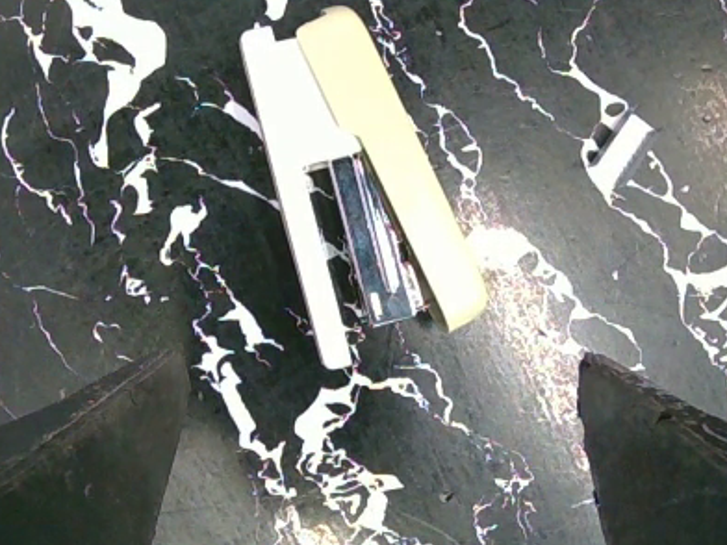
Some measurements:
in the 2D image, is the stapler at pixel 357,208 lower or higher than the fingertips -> higher
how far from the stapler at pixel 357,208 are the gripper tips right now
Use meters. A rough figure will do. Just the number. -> 0.08
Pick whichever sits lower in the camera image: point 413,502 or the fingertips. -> point 413,502
